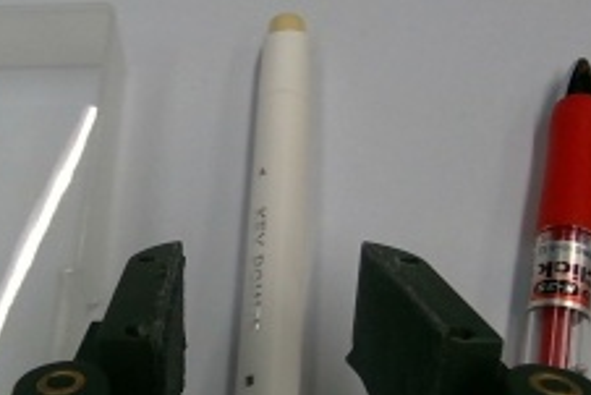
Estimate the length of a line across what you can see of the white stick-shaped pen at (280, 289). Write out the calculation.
Actual size: about 1.3 cm
Edge pixels: (245, 288), (308, 291)
Size in the image = sqrt((308 - 245)^2 + (291 - 288)^2) = 63 px
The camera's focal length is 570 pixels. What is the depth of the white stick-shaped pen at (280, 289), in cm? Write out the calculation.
Depth = focal length * actual size / size in the image = 570 * 1.3 / 63 = 11.8 cm
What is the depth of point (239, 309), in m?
0.127
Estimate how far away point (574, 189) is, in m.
0.125
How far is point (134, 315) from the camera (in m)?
0.077
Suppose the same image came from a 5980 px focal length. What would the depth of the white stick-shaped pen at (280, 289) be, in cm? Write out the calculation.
Depth = focal length * actual size / size in the image = 5980 * 1.3 / 63 = 123.4 cm
